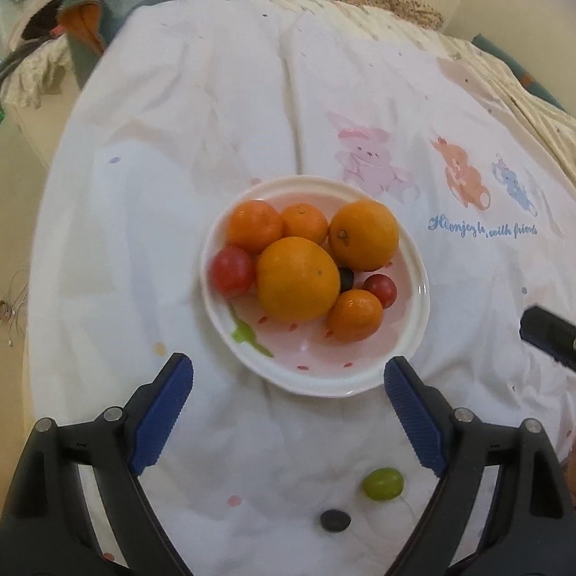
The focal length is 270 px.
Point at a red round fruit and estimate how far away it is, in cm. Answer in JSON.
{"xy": [232, 271], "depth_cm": 18.4}
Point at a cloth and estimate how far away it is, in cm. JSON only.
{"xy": [247, 91], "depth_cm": 29.9}
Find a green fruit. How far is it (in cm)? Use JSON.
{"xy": [383, 484], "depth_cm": 16.3}
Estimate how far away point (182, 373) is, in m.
0.104
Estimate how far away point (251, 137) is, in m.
0.274
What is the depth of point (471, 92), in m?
0.492
